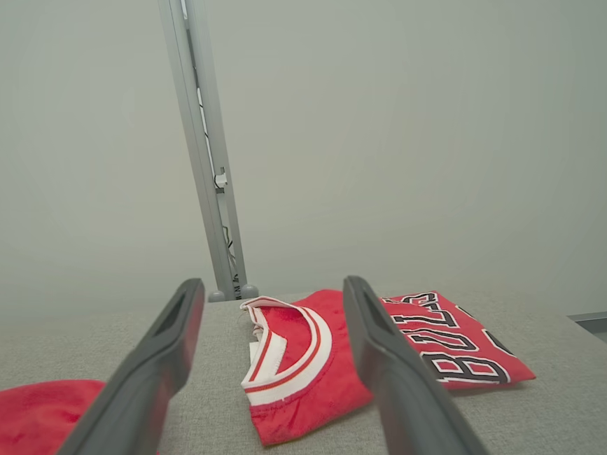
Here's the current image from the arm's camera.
the jersey seen at (304,369)-the spot at pixel (389,108) closer to camera ... The jersey seen at (304,369).
distance camera to the spot at pixel (586,434) ... 0.232 m.
distance camera to the spot at pixel (385,155) ... 0.693 m.
the spot at pixel (236,430) distance from lens ... 0.234 m.
the spot at pixel (241,78)/the spot at pixel (583,158) farther from lens ... The spot at pixel (583,158).
the jersey seen at (304,369) ↔ the spot at pixel (389,108) distance ... 0.545 m.
the spot at pixel (360,62) camera distance ... 0.640 m.
